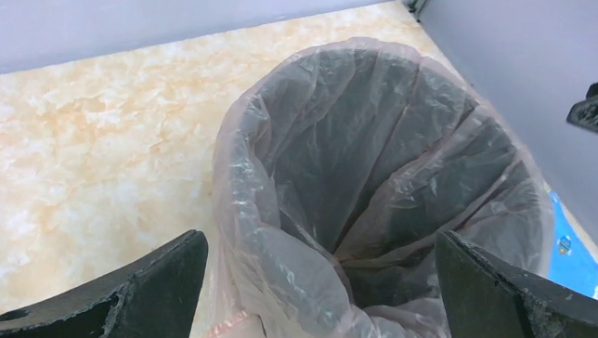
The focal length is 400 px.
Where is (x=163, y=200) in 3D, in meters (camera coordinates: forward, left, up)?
(0.516, 0.171, -0.040)

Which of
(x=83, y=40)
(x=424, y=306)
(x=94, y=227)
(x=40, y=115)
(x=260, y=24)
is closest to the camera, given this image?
(x=424, y=306)

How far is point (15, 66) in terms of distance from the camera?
0.555 m

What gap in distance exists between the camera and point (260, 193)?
9.83 inches

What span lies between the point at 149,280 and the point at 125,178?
17.94 inches

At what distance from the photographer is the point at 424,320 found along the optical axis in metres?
0.242

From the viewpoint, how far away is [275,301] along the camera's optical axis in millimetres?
236

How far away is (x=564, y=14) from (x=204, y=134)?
2.058ft

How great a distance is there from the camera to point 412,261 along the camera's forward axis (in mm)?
399

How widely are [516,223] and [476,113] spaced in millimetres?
99

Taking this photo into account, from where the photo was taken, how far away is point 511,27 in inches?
29.52

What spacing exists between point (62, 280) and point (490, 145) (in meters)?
0.458

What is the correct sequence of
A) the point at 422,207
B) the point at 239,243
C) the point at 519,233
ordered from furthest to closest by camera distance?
the point at 422,207 → the point at 519,233 → the point at 239,243

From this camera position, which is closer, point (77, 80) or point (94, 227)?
point (94, 227)

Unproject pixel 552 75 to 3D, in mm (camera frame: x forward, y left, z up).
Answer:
(710, -462, 170)

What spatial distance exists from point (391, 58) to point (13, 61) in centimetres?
50.2

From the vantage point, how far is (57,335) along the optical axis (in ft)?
0.219

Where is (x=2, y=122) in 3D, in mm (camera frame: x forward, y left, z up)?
(516, 367, 57)

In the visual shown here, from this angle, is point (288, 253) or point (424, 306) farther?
point (424, 306)

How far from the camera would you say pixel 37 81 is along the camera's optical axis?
1.825 ft

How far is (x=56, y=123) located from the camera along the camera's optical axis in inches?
20.98

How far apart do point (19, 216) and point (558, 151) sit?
866mm
